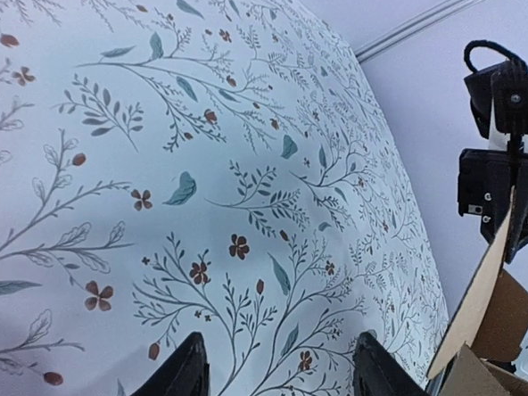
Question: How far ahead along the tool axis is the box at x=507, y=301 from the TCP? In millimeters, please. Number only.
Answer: 56

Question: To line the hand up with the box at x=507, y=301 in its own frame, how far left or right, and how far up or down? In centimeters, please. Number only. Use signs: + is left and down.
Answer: (-16.1, 5.4)

